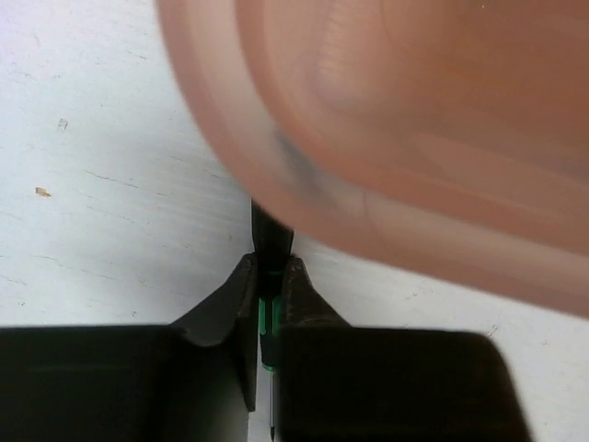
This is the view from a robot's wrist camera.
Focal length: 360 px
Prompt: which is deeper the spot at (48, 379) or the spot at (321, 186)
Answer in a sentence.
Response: Between the spot at (321, 186) and the spot at (48, 379), the one that lies farther from the camera is the spot at (321, 186).

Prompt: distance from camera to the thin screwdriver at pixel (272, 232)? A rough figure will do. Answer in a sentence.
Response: The distance between the lens and the thin screwdriver at pixel (272, 232) is 138 mm.

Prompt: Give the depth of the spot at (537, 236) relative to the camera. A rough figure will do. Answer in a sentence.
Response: The spot at (537, 236) lies at roughly 143 mm from the camera.

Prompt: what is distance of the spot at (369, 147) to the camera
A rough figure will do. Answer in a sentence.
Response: The spot at (369, 147) lies at roughly 135 mm from the camera.

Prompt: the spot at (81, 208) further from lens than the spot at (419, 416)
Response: yep

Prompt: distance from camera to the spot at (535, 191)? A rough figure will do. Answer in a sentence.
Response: In this image, the depth of the spot at (535, 191) is roughly 138 mm.

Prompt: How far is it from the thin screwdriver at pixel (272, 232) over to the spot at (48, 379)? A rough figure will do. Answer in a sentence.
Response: The segment joining the thin screwdriver at pixel (272, 232) and the spot at (48, 379) has a length of 109 mm.

